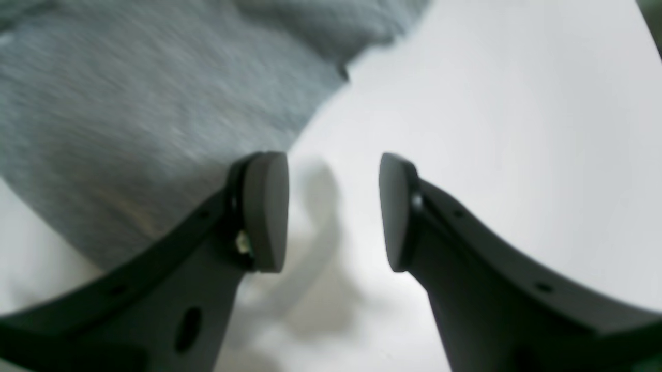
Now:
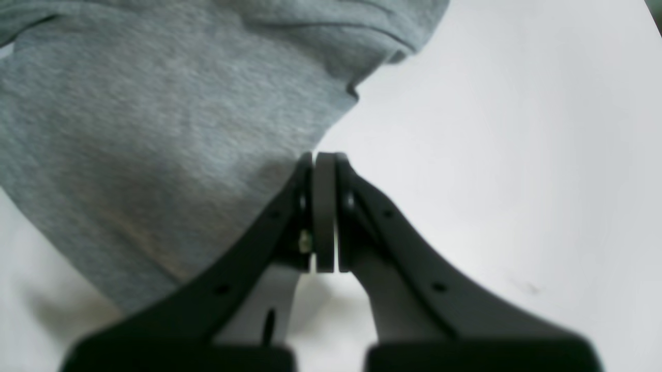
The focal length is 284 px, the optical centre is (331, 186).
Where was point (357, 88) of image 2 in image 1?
[347, 68]
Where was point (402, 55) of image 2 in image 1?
[391, 39]
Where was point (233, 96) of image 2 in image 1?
[226, 77]
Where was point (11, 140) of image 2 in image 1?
[5, 121]
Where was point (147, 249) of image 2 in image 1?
[140, 226]
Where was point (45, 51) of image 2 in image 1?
[40, 36]
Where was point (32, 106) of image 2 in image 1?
[27, 88]
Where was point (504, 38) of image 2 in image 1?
[491, 21]
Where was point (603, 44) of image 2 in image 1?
[588, 27]
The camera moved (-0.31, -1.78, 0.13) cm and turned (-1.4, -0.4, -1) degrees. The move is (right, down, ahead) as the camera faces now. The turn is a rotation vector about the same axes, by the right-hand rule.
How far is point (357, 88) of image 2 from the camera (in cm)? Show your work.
In image 1: (347, 68)
Lens distortion: small
With the camera's turn undone = (347, 68) rotated by (1.4, 0.4, 1) degrees = (351, 60)
Disparity in y = 60 − 88 = -28 px
Pixels from centre = 60 − 186 = -126 px
Depth = (focal length × move down − pixels from centre × move ahead) / disparity = (284 × (-1.78) − (-126) × 0.13) / (-28) = (-505.52 − (-16.38)) / (-28) = -489.14 / (-28) = 17.5 cm
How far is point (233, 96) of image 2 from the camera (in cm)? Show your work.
In image 1: (226, 77)
Lens distortion: small
With the camera's turn undone = (226, 77) rotated by (1.4, 0.4, 1) degrees = (229, 67)
Disparity in y = 67 − 96 = -29 px
Pixels from centre = 67 − 186 = -119 px
Depth = (focal length × move down − pixels from centre × move ahead) / disparity = (284 × (-1.78) − (-119) × 0.13) / (-29) = (-505.52 − (-15.47)) / (-29) = -490.05 / (-29) = 16.9 cm
